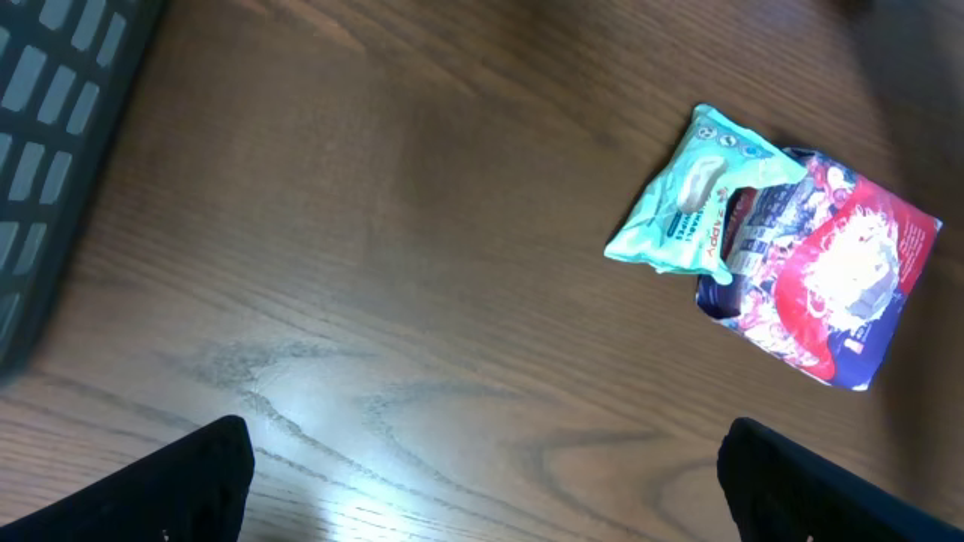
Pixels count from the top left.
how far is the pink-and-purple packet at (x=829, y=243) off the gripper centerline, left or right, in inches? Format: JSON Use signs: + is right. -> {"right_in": 8.6}
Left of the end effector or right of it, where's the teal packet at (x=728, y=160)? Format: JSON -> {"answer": "right"}
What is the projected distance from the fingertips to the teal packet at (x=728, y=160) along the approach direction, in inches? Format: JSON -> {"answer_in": 9.7}
